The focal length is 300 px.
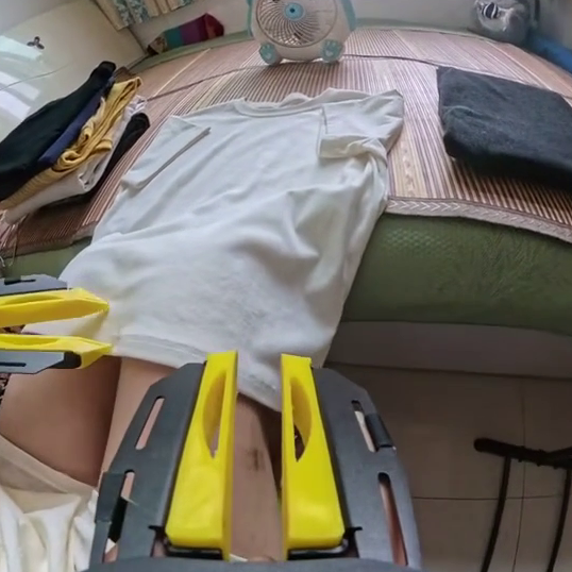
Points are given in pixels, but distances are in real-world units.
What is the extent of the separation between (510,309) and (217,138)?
552 mm

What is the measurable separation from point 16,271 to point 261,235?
0.60 m

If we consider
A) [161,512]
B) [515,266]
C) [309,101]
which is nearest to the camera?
[161,512]

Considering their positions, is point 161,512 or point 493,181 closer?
point 161,512

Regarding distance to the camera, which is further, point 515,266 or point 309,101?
point 309,101

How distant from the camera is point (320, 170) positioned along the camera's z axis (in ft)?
1.37

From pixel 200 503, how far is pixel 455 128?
481 mm

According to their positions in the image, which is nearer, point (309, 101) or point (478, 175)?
point (478, 175)

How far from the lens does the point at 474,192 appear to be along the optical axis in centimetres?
34.3

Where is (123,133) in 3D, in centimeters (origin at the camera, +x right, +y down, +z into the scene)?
(-35.7, -37.4, 60.1)

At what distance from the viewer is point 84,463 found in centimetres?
22.9

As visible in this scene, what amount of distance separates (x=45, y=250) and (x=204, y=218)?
1.311 feet

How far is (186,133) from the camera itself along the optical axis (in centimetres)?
57.4

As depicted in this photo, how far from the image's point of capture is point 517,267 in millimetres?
310

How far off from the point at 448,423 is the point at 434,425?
0.123ft

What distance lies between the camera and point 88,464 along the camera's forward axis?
0.23 m

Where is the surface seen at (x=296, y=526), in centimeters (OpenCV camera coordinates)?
(0.3, 5.1, 5.0)

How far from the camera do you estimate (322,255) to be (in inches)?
14.01

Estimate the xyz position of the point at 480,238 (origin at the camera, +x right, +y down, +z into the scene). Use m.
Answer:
(0.229, -0.068, 0.320)

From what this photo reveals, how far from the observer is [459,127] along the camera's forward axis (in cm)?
36.0

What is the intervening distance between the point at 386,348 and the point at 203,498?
2.142ft

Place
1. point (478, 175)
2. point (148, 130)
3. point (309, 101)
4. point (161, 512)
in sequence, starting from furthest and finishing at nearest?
point (148, 130), point (309, 101), point (478, 175), point (161, 512)

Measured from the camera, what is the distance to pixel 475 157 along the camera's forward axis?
337mm
